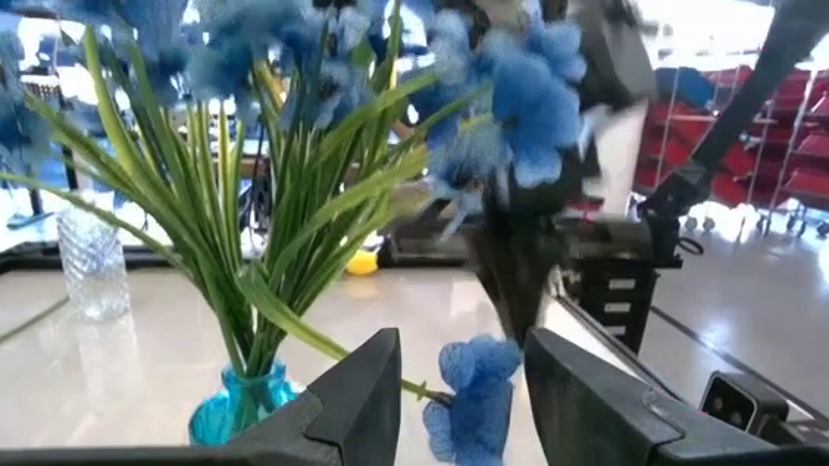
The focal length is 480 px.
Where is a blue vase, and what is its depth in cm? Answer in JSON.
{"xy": [235, 409], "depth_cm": 22.9}
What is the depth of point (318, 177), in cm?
17.6
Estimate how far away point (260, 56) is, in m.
0.16
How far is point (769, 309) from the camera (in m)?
3.00
